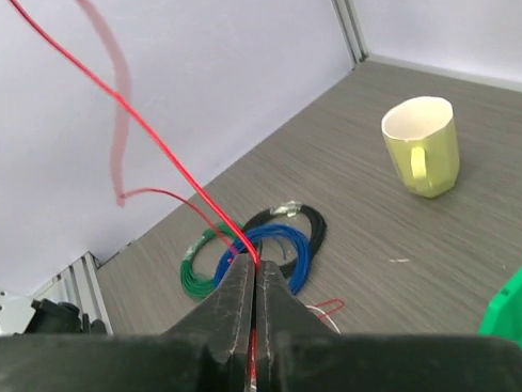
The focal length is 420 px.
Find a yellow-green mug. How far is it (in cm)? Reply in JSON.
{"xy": [418, 168], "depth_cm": 46.5}
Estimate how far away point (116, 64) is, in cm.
72.0
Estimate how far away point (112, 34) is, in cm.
69.5
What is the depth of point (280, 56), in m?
0.853
